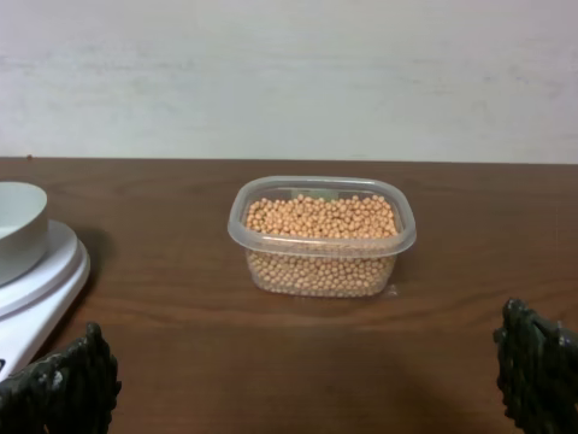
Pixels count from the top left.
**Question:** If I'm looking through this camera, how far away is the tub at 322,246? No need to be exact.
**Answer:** 30 centimetres.

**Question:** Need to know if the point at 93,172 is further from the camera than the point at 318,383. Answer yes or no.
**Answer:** Yes.

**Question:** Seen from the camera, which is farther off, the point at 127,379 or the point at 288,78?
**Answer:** the point at 288,78

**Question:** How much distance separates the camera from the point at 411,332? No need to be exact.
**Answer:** Maybe 32 centimetres.

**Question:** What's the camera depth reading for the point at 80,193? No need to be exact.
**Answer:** Close to 53 centimetres.

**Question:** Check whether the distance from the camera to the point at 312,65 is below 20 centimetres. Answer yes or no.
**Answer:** No.

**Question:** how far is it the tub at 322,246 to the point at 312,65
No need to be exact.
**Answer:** Around 34 centimetres, point to point.

